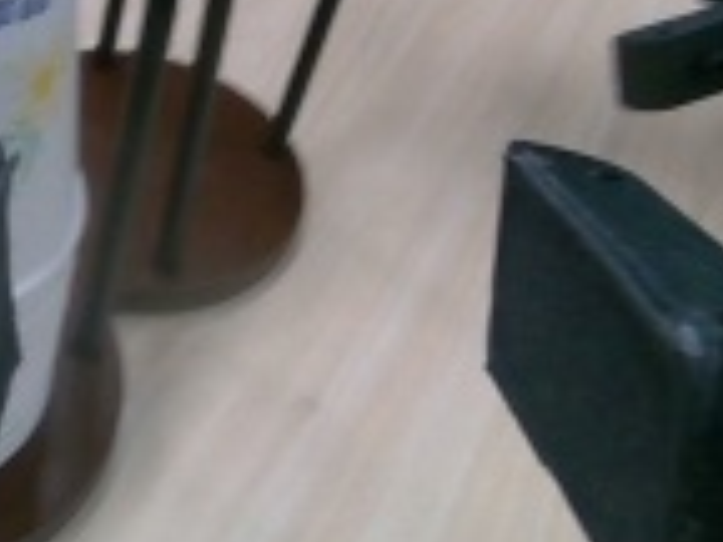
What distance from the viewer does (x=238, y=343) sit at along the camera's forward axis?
29.5cm

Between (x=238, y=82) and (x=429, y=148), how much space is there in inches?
2.73

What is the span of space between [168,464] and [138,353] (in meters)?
0.03

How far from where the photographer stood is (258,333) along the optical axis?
0.30m

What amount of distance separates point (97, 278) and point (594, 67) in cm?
27.2

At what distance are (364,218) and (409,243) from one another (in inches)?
0.62

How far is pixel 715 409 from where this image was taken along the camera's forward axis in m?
0.07

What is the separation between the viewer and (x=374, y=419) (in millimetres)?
292

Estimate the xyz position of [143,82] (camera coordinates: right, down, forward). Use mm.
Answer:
(-43, -37, 208)

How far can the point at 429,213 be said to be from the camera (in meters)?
0.36

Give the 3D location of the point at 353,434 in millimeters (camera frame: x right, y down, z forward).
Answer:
(-3, 41, 286)

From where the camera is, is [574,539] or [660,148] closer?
[574,539]

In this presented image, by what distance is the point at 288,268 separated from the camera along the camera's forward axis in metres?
0.32

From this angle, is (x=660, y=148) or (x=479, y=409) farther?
(x=660, y=148)

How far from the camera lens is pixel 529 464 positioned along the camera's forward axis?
0.30m

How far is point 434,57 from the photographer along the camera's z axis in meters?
0.43

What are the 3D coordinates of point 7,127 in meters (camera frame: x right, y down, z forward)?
(-0.058, -0.023, 0.170)

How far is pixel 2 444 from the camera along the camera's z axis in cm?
22.7

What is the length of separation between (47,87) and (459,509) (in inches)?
6.14
